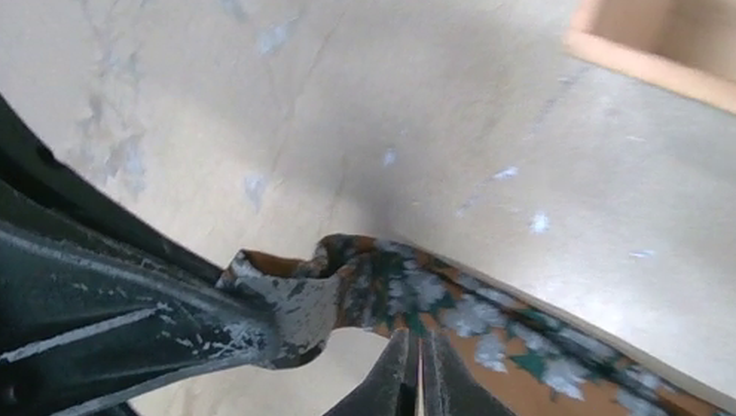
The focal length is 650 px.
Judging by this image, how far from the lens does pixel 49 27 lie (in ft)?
1.47

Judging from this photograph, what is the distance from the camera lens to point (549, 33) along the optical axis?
0.707 feet

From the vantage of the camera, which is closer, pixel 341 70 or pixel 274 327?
pixel 274 327

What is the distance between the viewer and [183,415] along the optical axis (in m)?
0.38

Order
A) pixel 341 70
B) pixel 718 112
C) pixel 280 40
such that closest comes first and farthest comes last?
1. pixel 718 112
2. pixel 341 70
3. pixel 280 40

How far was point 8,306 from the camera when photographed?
0.17m

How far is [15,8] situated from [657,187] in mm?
454

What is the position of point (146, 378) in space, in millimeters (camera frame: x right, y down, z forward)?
(-63, 49, 186)

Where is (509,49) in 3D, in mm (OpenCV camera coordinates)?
(49, -54, 226)

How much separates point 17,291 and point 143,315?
0.102 ft

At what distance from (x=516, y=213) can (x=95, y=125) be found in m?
0.29

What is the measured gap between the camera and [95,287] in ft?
0.58

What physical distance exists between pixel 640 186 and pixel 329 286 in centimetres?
10.2

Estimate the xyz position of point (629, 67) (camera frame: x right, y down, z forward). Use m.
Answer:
(0.061, -0.033, 0.149)

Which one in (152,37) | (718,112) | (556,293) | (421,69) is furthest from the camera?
(152,37)

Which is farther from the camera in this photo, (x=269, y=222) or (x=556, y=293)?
(x=269, y=222)

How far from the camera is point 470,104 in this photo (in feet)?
0.78

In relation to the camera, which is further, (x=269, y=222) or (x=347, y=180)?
(x=269, y=222)

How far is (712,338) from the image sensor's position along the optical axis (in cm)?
18.2

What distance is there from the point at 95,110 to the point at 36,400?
0.27m

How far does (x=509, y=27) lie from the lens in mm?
225

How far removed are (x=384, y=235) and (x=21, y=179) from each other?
133 mm

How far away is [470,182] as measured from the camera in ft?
0.78
